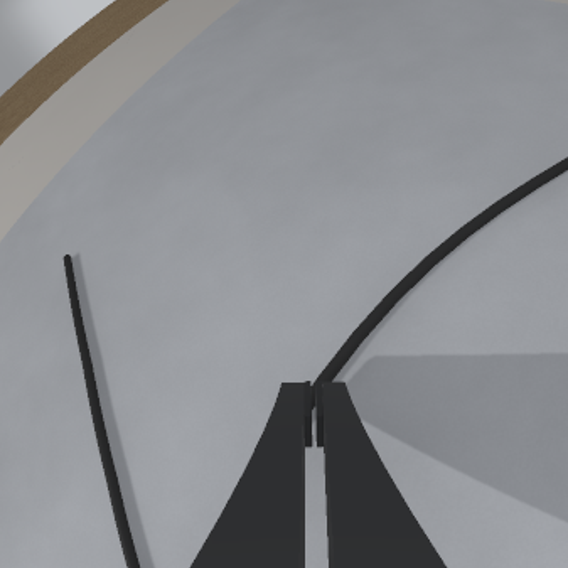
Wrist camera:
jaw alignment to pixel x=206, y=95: 5.5 cm to the left / 8.5 cm up
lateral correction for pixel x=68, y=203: left
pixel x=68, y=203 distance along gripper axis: 12.5 cm
